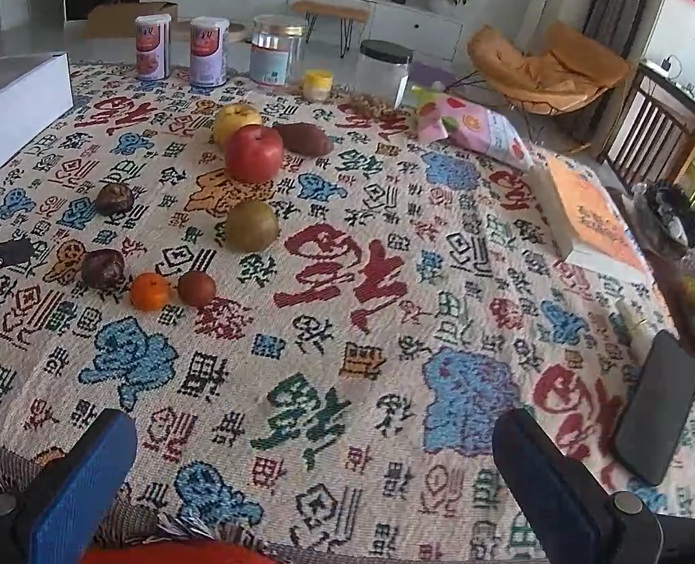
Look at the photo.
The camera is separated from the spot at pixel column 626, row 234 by 0.54 m.
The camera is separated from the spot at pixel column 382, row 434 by 0.29 m.
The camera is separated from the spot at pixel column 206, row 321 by 0.32 m.
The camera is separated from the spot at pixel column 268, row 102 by 0.63 m.
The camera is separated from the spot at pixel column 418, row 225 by 0.46 m.
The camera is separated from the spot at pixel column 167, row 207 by 0.41 m.
